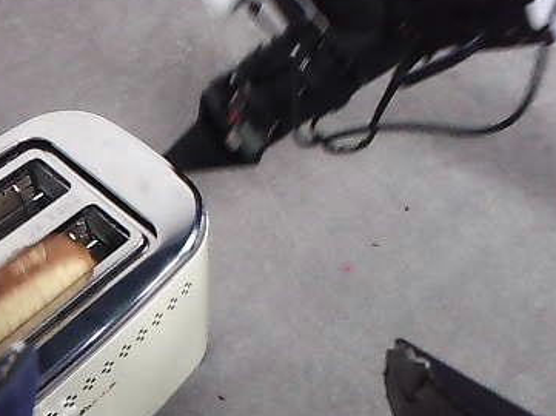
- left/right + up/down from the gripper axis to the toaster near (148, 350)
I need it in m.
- left by 0.040 m / down by 0.150 m
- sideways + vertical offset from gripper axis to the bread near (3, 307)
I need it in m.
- left by 0.102 m / down by 0.086 m
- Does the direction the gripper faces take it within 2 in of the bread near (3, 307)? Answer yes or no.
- no
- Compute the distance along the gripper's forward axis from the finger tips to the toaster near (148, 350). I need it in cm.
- ~25.8 cm
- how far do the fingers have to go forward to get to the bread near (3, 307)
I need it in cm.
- ~19.0 cm
